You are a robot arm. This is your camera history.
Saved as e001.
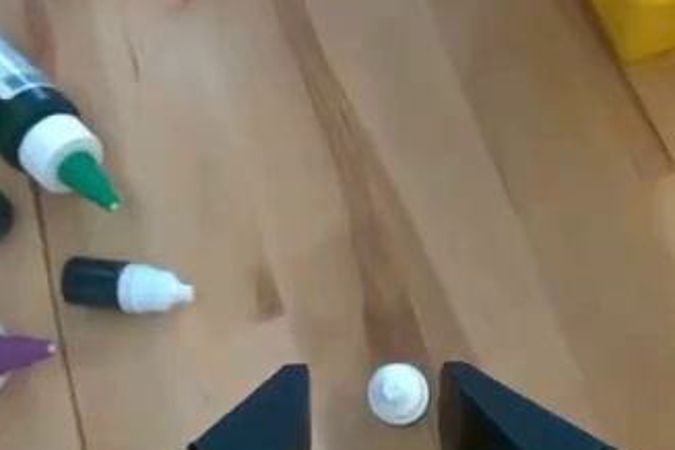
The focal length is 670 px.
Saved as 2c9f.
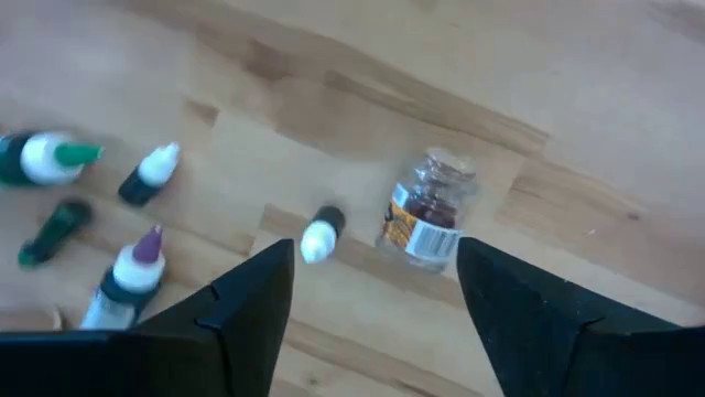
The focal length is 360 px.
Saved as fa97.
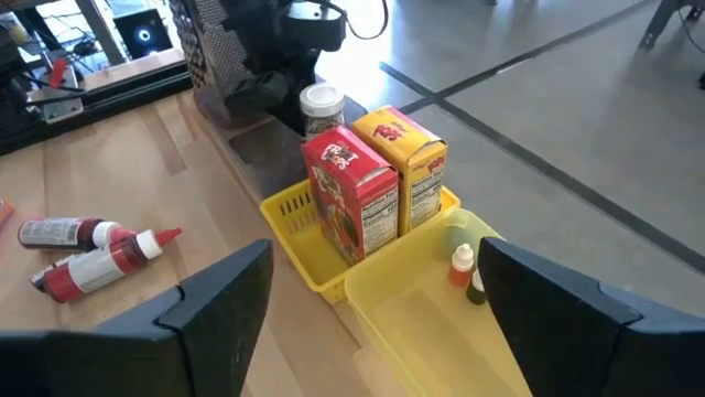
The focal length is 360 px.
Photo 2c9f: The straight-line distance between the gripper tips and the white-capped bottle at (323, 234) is 3.2 inches.
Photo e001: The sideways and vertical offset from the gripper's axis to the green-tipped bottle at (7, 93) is 5.0 inches left and 1.4 inches up.
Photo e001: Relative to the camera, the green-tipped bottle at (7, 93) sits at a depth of 9.7 inches.
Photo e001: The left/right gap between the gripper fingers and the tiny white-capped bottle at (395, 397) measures 0.5 inches right.
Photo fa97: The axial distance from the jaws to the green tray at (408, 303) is 6.5 inches.
